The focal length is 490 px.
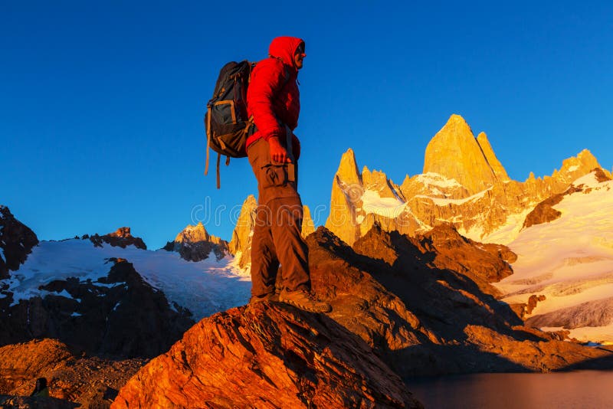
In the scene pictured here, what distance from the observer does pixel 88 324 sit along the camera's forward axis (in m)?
44.6

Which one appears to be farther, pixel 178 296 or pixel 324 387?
pixel 178 296

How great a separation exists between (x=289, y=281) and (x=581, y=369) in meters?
35.7

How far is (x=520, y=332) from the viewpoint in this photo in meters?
46.4

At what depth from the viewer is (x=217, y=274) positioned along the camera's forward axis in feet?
249

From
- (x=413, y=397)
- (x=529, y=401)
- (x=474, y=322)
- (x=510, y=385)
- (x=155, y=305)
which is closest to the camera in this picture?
(x=413, y=397)

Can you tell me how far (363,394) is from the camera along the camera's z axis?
388 cm

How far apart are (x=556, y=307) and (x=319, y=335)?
75.7 metres

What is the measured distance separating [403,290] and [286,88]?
39.5 metres

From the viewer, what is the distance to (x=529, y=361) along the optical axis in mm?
32594

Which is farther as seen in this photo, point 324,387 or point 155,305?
point 155,305

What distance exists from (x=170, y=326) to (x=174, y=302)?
1131 cm

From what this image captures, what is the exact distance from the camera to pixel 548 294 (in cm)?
7531

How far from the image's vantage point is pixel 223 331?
3990mm

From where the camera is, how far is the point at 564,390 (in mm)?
20750

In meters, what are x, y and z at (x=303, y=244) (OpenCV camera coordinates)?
(-0.03, 0.40, 4.84)

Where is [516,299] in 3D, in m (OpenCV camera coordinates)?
(31.78, 14.47, 73.62)

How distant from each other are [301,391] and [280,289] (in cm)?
189

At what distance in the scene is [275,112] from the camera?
498 cm

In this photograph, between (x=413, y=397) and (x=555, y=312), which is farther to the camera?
(x=555, y=312)

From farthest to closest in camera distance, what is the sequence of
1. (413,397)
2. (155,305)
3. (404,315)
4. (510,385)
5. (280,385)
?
(155,305) > (404,315) > (510,385) > (413,397) > (280,385)

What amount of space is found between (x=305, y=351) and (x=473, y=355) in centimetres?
3228

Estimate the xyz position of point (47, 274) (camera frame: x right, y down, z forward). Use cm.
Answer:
(-2757, 747, 5175)
